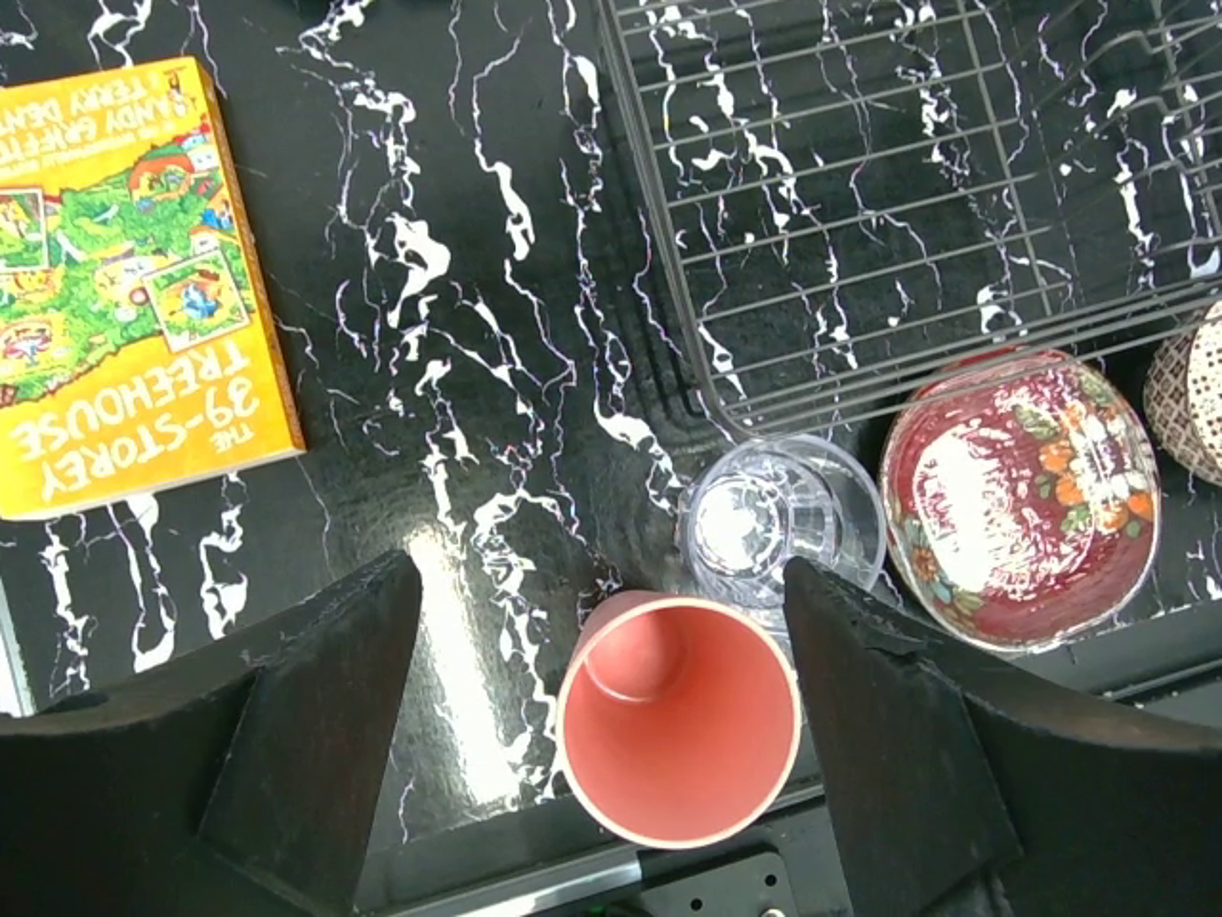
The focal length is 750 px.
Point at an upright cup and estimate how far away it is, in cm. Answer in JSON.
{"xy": [678, 725], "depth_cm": 33.4}
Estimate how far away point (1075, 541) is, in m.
0.397
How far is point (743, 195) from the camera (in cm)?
40.1
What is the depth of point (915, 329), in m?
0.407
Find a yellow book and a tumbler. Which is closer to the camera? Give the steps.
Yellow book: at (126, 287), depth ≈ 34.8 cm
Tumbler: at (779, 518), depth ≈ 39.6 cm
Comparison: 34.8 < 39.6
Closer: yellow book
